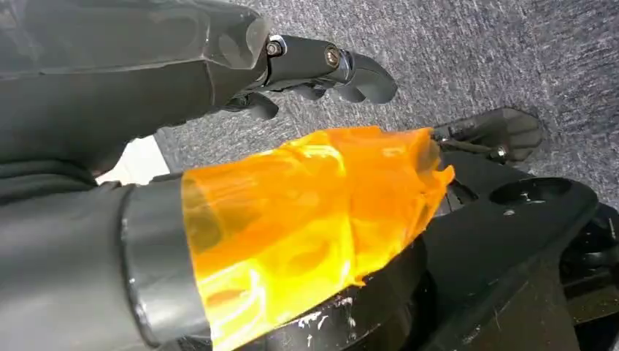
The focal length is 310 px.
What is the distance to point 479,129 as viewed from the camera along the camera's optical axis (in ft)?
1.77

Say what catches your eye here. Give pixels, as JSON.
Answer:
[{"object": "orange cover", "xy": [306, 220]}]

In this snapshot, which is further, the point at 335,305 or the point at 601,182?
the point at 601,182

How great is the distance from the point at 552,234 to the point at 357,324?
0.12 meters

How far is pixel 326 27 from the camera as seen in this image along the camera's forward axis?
0.65 meters

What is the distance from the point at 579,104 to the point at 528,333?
19.49 inches

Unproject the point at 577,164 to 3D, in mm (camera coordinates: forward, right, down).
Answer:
(494, 420, -21)

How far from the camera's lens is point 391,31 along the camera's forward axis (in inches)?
23.17

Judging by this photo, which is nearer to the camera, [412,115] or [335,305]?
[335,305]

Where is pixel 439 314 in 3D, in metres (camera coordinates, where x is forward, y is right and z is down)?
(0.124, 0.050, 0.055)

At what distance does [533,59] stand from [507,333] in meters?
0.51

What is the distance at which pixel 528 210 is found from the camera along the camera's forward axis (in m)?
0.19

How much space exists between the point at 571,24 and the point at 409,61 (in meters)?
0.24

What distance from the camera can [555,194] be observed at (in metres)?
0.21

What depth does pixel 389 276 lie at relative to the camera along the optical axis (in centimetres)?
10.5

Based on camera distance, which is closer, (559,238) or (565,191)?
(559,238)

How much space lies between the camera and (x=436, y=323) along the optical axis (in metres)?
0.12

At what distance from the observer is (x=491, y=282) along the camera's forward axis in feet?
0.44
